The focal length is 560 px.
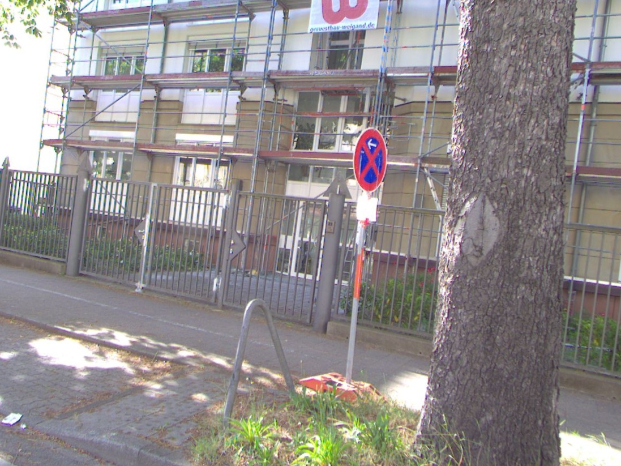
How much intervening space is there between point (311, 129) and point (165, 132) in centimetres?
459

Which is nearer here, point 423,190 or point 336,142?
point 423,190

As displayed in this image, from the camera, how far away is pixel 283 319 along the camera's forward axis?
9.13 meters

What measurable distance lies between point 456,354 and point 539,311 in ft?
14.9

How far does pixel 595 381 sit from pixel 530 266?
447 centimetres

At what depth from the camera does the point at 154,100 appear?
690 inches

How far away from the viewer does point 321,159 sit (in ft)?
45.7

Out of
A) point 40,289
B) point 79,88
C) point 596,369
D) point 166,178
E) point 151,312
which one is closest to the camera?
point 596,369

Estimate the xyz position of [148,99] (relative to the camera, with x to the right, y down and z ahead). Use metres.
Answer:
(-5.25, -4.15, 17.62)

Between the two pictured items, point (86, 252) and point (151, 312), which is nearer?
point (151, 312)

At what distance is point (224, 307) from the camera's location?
30.9ft

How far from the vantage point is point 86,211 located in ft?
35.1

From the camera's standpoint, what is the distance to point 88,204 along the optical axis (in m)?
10.7

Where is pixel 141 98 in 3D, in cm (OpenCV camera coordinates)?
(-562, -429, 1810)

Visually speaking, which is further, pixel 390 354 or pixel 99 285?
pixel 99 285

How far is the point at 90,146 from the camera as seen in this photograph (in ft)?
56.2

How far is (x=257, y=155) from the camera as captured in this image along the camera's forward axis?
1464 centimetres

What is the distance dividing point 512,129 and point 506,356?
4.10 feet

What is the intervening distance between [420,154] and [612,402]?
8.22 meters

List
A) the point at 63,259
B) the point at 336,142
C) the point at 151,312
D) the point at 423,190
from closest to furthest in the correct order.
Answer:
the point at 151,312 < the point at 63,259 < the point at 423,190 < the point at 336,142

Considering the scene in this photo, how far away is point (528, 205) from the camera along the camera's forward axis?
3303mm

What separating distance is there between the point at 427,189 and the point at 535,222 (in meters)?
10.8

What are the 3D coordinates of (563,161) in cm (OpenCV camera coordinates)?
(143, -39, 335)
